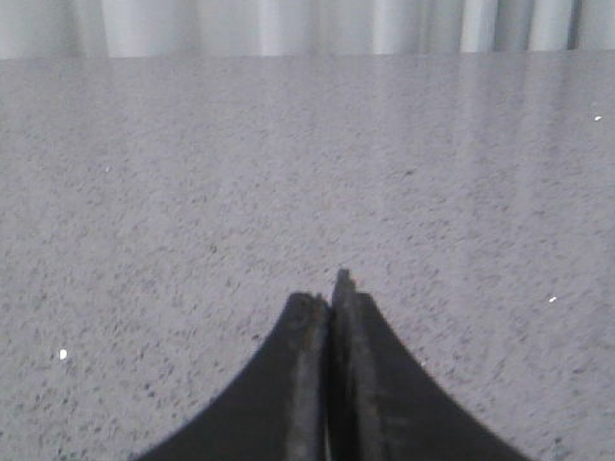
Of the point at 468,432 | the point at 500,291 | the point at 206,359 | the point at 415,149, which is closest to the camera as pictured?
the point at 468,432

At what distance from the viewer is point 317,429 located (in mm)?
77

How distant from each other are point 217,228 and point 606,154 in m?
0.291

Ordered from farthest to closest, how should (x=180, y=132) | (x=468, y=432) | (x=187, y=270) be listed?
1. (x=180, y=132)
2. (x=187, y=270)
3. (x=468, y=432)

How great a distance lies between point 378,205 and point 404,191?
0.027 m

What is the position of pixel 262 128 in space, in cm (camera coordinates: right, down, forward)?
(-3.7, -8.3, 51.1)

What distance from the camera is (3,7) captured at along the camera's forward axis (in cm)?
68.7

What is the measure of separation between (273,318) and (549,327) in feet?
0.413

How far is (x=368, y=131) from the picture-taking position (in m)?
0.502

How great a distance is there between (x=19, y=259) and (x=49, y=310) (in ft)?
0.183

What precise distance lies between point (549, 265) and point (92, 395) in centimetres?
22.8

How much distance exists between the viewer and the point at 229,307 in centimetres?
30.2

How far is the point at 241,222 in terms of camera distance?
0.375 metres

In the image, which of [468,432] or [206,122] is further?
[206,122]

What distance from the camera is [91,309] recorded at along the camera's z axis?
0.305 metres

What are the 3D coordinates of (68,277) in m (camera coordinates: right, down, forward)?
(-0.122, 0.023, 0.330)

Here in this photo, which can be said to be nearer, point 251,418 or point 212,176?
point 251,418

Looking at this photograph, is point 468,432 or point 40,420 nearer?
point 468,432

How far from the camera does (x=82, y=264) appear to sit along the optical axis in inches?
13.39

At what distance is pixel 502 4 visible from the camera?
723mm

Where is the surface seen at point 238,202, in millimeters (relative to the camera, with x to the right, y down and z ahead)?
(-43, -17, 398)

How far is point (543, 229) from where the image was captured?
36.0 centimetres

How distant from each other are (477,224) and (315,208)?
9.8cm
